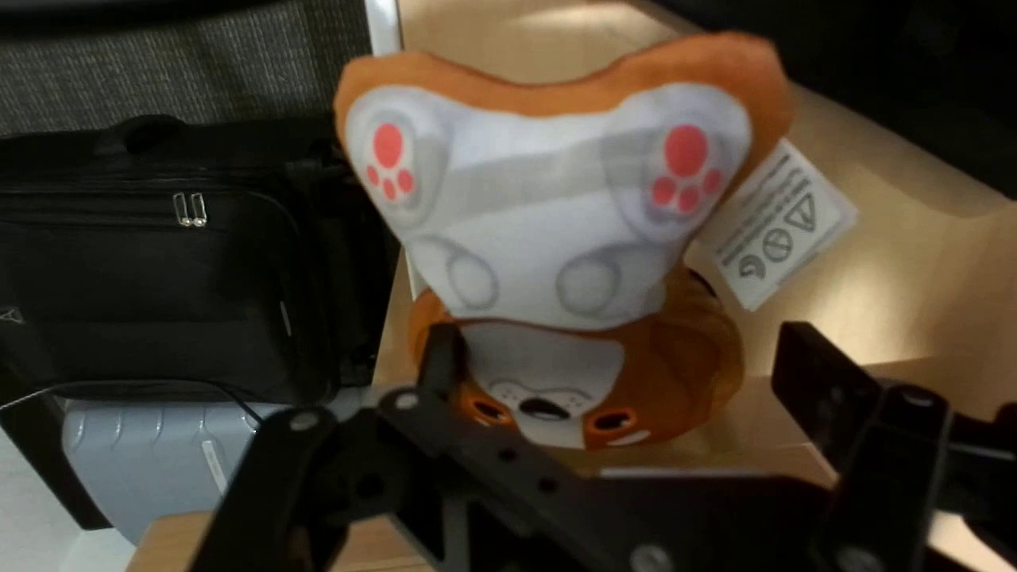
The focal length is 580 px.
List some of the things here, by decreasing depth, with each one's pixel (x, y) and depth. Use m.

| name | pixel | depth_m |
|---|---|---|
| black fabric suitcase | [147, 258] | 0.699 |
| orange plush dog toy | [553, 226] | 0.120 |

